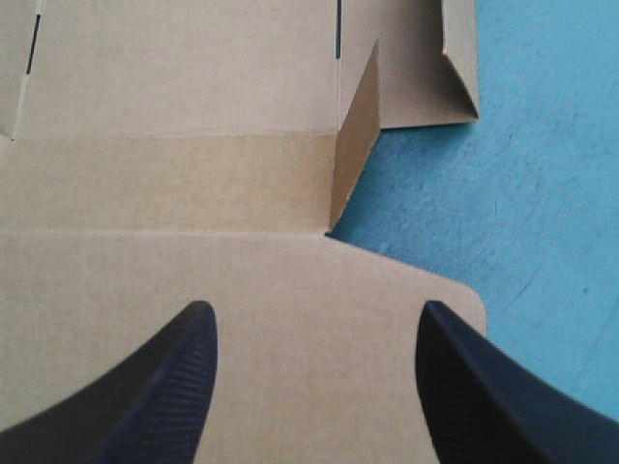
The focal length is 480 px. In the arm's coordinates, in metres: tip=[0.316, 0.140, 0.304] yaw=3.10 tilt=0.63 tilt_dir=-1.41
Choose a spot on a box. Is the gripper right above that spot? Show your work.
Box: at (174, 184)
Where the gripper would land: (350, 335)
Error right in the image: about -0.133 m
Error up in the image: about 0.108 m
Image right, in the arm's axes = (cos(yaw), sin(yaw)) = (cos(3.10), sin(3.10)) = (-0.999, 0.042)
Image up, in the arm's axes = (-sin(yaw), cos(yaw)) = (-0.042, -0.999)
Move = error right * image right + error up * image up = -0.133 * (-0.999, 0.042) + 0.108 * (-0.042, -0.999) = (0.128, -0.113) m
Goal = tip + move = (0.316, 0.140) + (0.128, -0.113) = (0.444, 0.027) m
Distance to move = sqrt(0.128^2 + (-0.113)^2) = 0.171 m
Lined up (within 0.02 m)? 0.171 >= 0.02, so no
